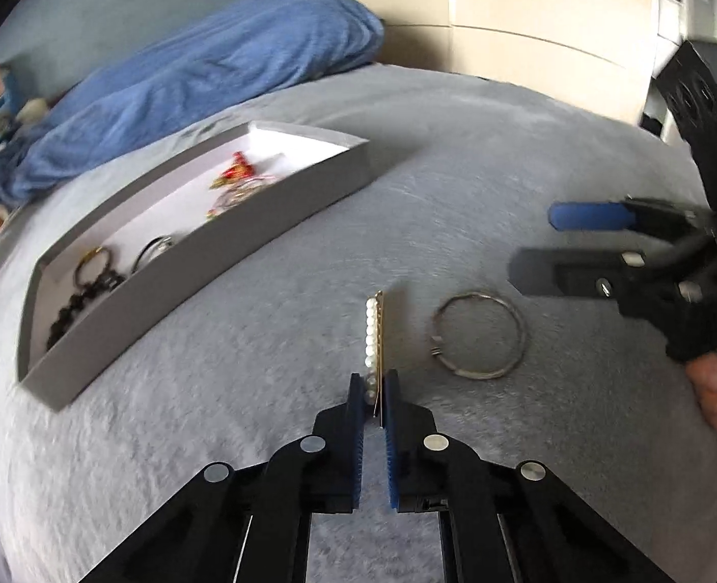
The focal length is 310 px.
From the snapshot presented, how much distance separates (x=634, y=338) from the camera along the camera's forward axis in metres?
0.118

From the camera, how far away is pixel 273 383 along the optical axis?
0.128m

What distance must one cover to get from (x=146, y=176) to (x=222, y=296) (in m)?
0.210

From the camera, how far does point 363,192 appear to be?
0.768ft

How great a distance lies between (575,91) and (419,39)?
0.837m

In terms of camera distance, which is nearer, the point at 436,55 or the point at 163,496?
the point at 163,496

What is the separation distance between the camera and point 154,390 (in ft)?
0.418

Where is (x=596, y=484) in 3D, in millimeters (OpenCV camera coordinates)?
(91, 74, 77)

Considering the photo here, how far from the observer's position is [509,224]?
0.633 feet

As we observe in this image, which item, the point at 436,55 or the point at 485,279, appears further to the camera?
the point at 436,55

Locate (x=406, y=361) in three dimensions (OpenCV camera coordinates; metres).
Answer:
(0.020, 0.030, 0.131)

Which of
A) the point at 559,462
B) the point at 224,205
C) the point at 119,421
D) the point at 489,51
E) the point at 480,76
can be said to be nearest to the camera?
the point at 559,462

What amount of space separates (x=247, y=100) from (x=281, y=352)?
2.780ft

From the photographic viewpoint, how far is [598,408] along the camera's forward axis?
3.91 inches

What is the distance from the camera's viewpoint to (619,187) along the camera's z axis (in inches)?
9.06

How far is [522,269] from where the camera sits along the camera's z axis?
10.5cm

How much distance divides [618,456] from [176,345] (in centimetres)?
21.7
